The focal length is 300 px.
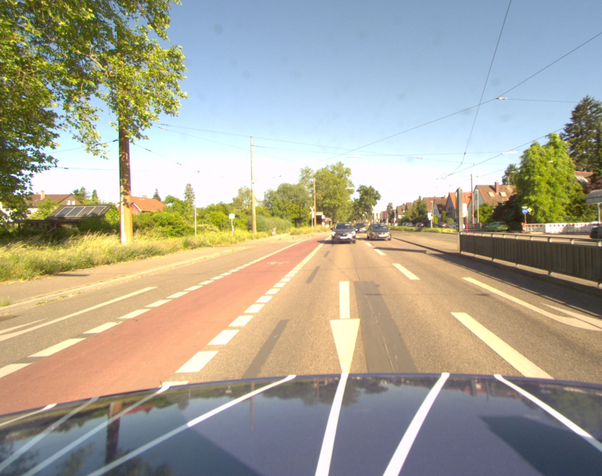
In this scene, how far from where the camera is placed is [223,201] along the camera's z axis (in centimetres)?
4179

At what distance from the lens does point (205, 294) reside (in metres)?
7.89

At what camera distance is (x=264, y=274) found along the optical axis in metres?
10.4

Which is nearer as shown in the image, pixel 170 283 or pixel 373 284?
pixel 373 284

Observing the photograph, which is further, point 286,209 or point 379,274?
point 286,209

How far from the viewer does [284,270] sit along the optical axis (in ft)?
36.2

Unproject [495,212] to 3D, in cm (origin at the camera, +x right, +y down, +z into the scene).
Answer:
(3074, -386, 4293)

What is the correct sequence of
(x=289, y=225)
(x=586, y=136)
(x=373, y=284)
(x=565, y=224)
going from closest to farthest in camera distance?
1. (x=373, y=284)
2. (x=565, y=224)
3. (x=289, y=225)
4. (x=586, y=136)

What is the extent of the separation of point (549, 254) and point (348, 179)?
2867 inches

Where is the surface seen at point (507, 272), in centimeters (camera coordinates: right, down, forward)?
(599, 101, 785)

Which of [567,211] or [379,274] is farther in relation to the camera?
[567,211]

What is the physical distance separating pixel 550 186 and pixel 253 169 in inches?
1367

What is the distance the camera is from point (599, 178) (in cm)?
3261

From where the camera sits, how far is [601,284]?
5039 mm

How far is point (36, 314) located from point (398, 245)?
17.1 meters

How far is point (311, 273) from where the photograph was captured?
10111mm

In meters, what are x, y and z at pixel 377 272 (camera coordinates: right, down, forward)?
(2.58, 1.13, 9.60)

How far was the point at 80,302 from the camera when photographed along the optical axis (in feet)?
26.2

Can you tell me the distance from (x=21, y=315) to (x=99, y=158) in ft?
24.8

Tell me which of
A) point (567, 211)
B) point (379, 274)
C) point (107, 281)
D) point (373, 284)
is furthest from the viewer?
point (567, 211)

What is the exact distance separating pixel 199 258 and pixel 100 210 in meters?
23.3

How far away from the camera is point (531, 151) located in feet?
110

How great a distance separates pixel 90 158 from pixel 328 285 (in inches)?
425
